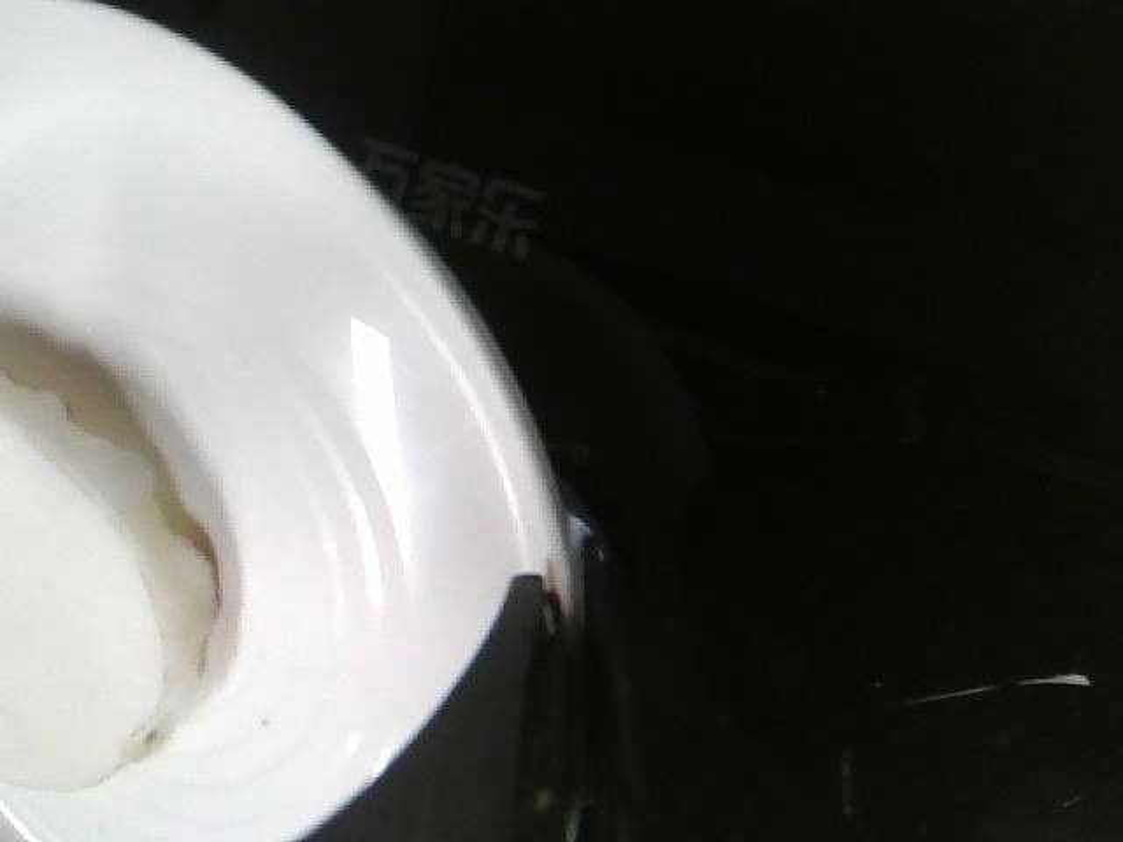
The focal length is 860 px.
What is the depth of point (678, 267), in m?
0.17
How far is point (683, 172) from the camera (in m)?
0.17
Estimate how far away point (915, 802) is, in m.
0.16
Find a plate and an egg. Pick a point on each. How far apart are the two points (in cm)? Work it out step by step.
Plate: at (353, 369), depth ≈ 12.4 cm
Egg: at (71, 614), depth ≈ 14.3 cm
Offset in the image plane ≈ 6.4 cm
Depth offset = 14.3 - 12.4 = 1.9 cm
Total distance = √(offset in the image plane² + depth offset²) = √(6.4² + 1.9²) = 6.7 cm
